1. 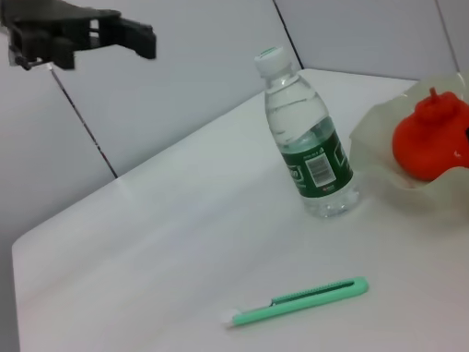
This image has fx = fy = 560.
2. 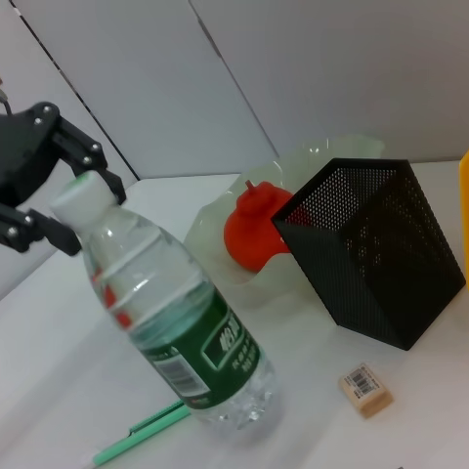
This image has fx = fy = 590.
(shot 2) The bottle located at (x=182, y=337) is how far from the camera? About 13.8 in from the camera.
